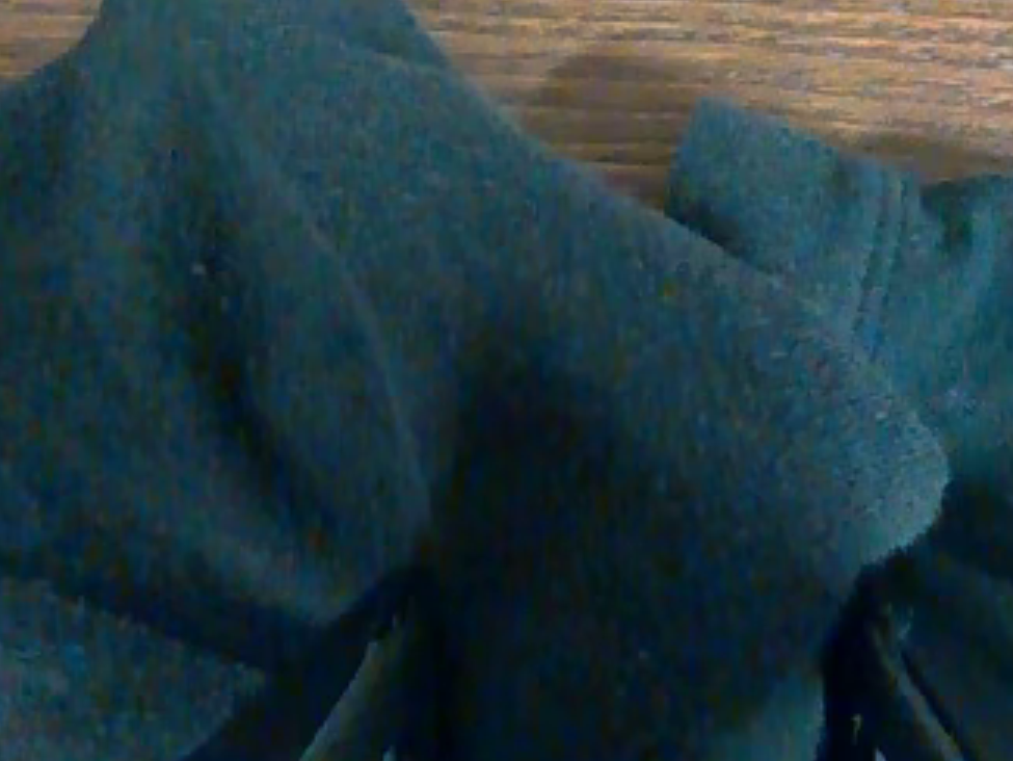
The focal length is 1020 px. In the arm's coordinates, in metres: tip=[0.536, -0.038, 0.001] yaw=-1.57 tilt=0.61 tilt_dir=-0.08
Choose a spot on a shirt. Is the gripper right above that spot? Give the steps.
Shirt: pixel (575, 416)
Spot straight below the gripper: (634, 620)
Offset right in the picture ≈ -0.006 m
Offset up in the picture ≈ 0.019 m
Picture right, in the arm's axes = (cos(yaw), sin(yaw)) = (cos(-1.57), sin(-1.57)) = (0.001, -1.000)
Picture up, in the arm's axes = (-sin(yaw), cos(yaw)) = (1.000, 0.001)
Move = offset right * picture right + offset up * picture up = -0.006 * (0.001, -1.000) + 0.019 * (1.000, 0.001) = (0.019, 0.006) m
Target = tip + move = (0.536, -0.038) + (0.019, 0.006) = (0.555, -0.032) m
Distance to move = sqrt(0.019^2 + 0.006^2) = 0.01992 m
Lined up (within 0.02 m)? 0.01992 < 0.02, so yes
